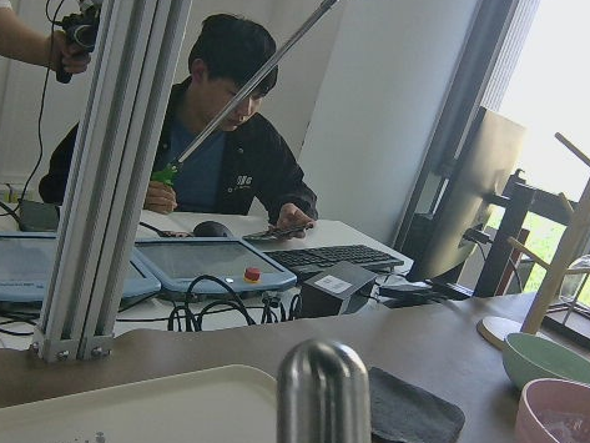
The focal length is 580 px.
Question: How far off is pixel 257,352 from whoever took this picture? A rough figure will do.
Answer: 66 cm

Question: Is it the case that pixel 99,230 lies farther from the camera than pixel 282,442? Answer yes or no.
Answer: yes

Question: Which has the larger depth value, pixel 82,313 or pixel 458,297?
Answer: pixel 458,297

Question: Is distance camera to pixel 332,407 smaller than 6 cm? Answer yes or no.
Answer: no

Question: Compute the depth of pixel 346,428 in camera coordinates. A rough figure will do.
Answer: 13 cm

Question: How far does pixel 282,442 sit from pixel 257,352? A rough figure will do.
Answer: 54 cm

Question: Straight-line distance, pixel 99,230 to pixel 346,428? A rough figure will do.
Answer: 41 cm

